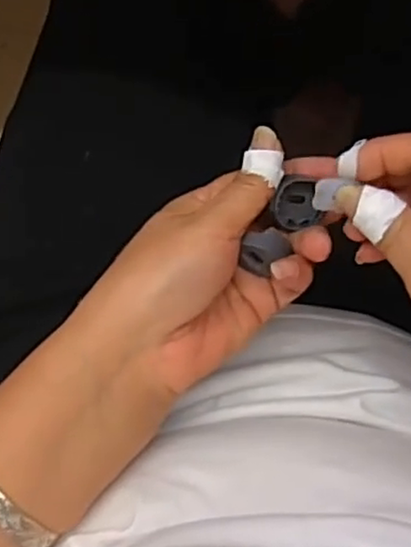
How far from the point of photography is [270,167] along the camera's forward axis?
30.9 centimetres

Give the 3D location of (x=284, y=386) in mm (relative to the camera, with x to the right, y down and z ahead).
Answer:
(40, 55, 338)

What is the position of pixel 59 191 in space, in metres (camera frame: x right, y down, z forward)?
(-0.112, -0.065, 0.527)

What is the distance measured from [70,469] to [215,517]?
63 mm

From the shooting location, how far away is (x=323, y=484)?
299 millimetres

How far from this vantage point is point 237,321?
316 mm

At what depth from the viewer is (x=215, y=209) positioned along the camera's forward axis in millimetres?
299

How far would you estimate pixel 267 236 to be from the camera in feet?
1.017

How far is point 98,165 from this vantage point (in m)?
0.573

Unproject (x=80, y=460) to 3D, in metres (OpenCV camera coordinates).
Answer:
(-0.050, 0.075, 0.285)

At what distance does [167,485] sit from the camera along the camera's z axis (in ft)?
0.992

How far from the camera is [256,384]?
1.116ft

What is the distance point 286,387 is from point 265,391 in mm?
11

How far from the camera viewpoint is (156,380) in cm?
29.0
